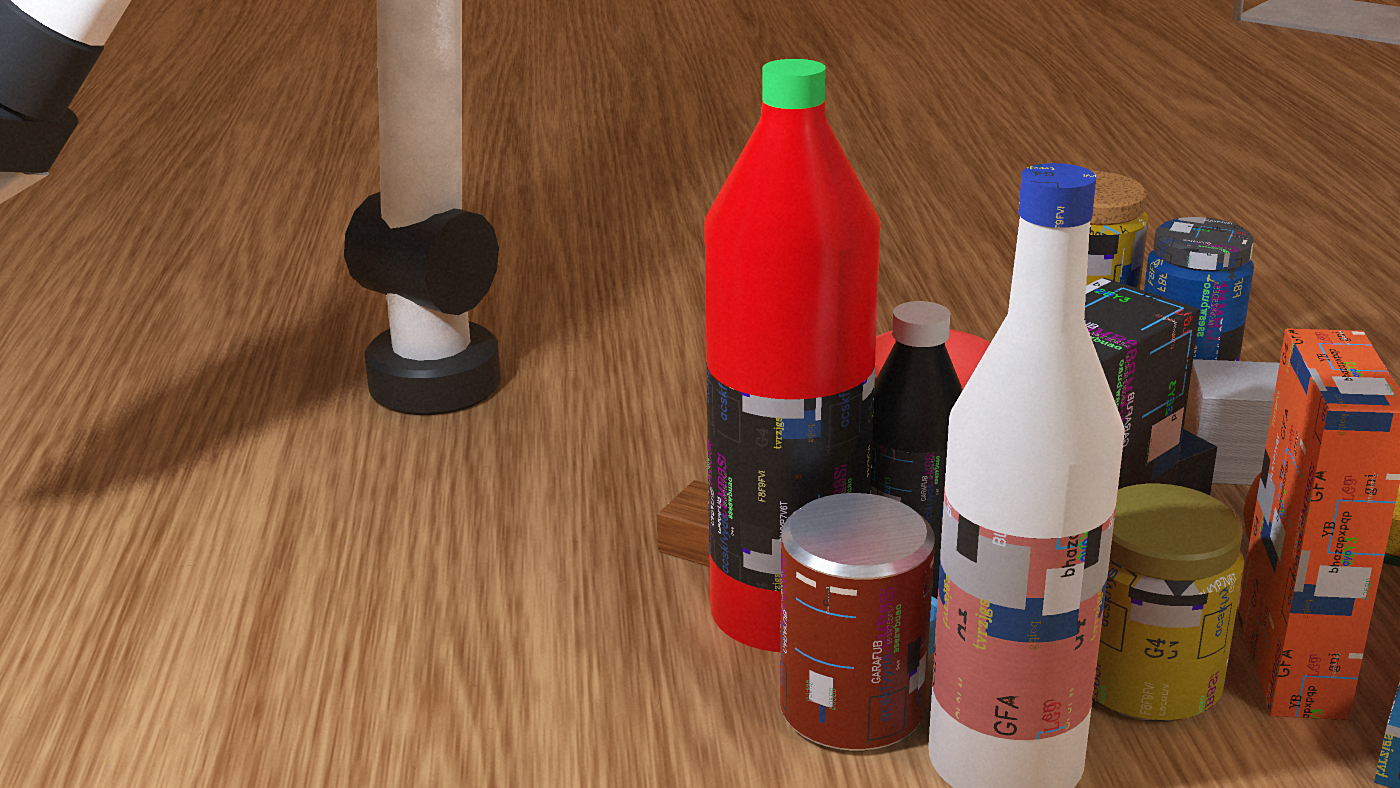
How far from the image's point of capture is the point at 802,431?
2.645 ft

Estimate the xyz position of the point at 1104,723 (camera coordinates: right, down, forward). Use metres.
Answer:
(0.205, 0.167, 0.812)

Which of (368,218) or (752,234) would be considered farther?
(368,218)

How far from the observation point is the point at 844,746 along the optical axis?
0.790 m

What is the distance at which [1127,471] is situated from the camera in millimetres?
861

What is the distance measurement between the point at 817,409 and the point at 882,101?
102.1cm

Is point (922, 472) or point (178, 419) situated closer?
point (922, 472)

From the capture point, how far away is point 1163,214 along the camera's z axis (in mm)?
1441

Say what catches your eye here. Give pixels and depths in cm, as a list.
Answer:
- can (855, 620): 75.5 cm
- bottle (1028, 517): 68.6 cm

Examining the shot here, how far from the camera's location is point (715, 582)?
2.892 feet

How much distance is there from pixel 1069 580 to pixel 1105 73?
1.261 metres

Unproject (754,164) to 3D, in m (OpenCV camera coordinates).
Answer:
(0.026, -0.110, 0.771)

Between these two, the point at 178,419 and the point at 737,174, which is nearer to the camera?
the point at 737,174

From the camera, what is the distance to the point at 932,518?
873 mm

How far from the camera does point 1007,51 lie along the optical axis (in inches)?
75.96

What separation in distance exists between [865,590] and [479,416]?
44.3 centimetres

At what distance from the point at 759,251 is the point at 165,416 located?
547 millimetres

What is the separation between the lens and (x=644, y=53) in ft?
6.388
